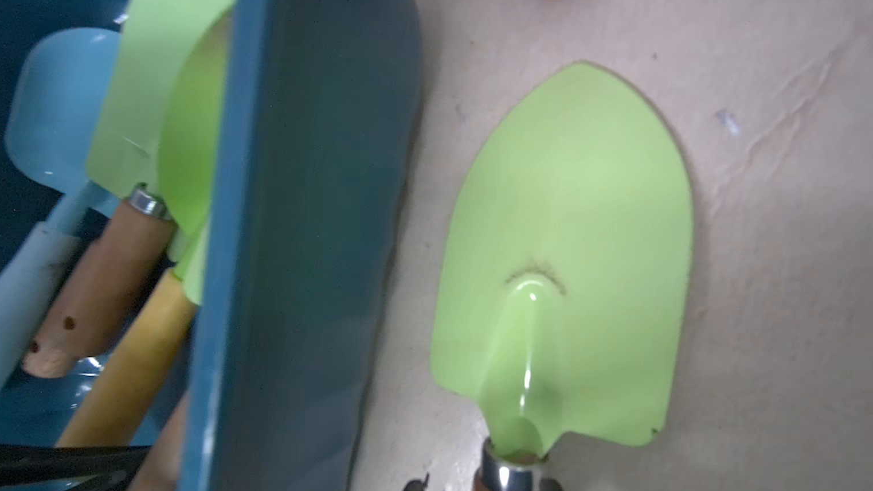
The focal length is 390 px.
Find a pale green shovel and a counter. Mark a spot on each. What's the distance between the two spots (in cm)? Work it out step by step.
Pale green shovel: at (564, 257), depth: about 10.4 cm
Counter: at (862, 366), depth: about 8.7 cm
Difference in the image plane: about 6.8 cm
Depth difference = 10.4 - 8.7 = 1.7 cm
Straight-line distance = sqrt(difference in the image plane^2 + depth difference^2) = sqrt(6.8^2 + 1.7^2) = 7.0 cm
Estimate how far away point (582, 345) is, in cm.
10.2
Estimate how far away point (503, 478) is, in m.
0.10
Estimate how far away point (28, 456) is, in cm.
14.5
